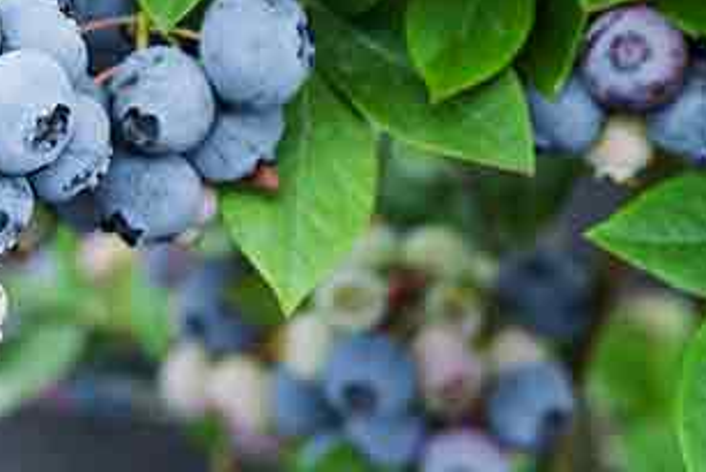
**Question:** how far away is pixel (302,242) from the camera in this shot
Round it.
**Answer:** The depth is 14 in.

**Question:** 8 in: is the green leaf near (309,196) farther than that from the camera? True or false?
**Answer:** True

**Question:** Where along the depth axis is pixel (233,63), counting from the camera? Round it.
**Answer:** Pixel (233,63) sits about 14 in away.

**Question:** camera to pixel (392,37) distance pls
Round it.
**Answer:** About 15 in.

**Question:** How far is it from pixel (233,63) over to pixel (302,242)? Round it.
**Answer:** I get 1 in.

